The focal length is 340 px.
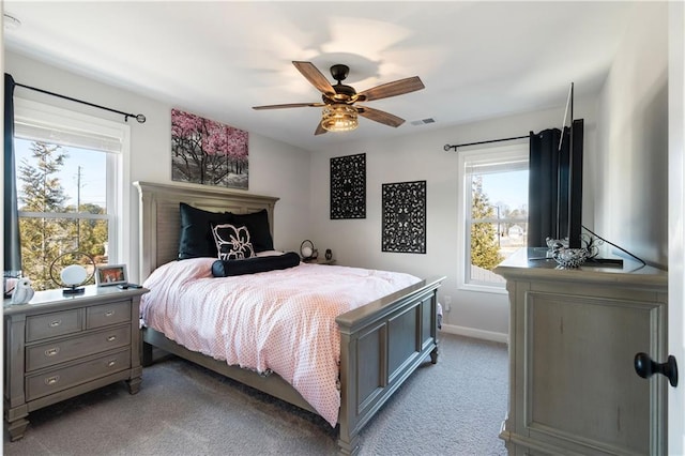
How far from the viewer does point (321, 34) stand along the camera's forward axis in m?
2.14

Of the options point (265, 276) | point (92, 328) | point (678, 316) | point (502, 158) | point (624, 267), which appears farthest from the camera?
point (502, 158)

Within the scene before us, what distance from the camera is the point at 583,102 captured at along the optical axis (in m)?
3.20

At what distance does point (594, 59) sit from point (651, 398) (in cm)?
230

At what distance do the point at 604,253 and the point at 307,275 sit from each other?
2304mm

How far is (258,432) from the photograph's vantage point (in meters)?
2.08

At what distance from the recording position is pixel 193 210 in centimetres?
330

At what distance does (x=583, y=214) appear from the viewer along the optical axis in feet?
10.8

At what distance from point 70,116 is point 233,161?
1576 mm

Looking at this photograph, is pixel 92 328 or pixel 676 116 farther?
pixel 92 328

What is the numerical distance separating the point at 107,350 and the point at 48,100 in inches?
75.1

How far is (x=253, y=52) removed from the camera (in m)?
2.35

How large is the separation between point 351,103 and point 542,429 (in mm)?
2149

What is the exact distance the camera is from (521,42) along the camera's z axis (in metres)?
2.23

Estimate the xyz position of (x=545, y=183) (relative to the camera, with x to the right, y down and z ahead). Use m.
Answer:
(1.92, -0.42, 3.26)

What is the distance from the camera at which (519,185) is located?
3.66 m

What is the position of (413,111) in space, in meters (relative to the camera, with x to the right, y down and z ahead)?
(0.72, -1.18, 3.50)

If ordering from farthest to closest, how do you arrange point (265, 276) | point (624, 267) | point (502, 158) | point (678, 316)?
point (502, 158) → point (265, 276) → point (624, 267) → point (678, 316)

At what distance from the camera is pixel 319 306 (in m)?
2.00

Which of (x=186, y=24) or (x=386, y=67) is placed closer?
(x=186, y=24)

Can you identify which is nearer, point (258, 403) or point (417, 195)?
point (258, 403)

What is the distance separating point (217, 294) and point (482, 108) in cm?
297

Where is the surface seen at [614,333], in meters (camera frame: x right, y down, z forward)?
(0.94, 0.36, 1.19)
